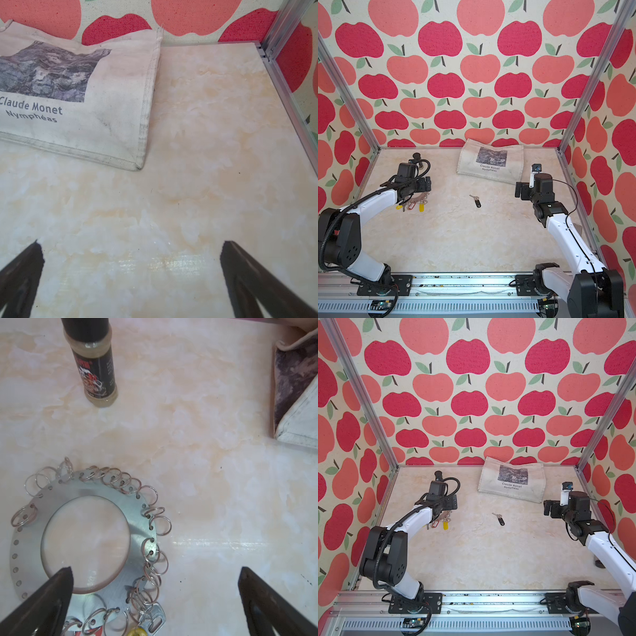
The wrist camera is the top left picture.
### Relative to the gripper's current aim, how far over and up or down is the canvas bag at (x=49, y=101)? Measure in centimetres. Use signs: + is left and down.
+11.5, -1.9

### What's the approach-axis offset to the canvas bag at (x=49, y=101) from the fingertips? Measure in centimetres.
20.8

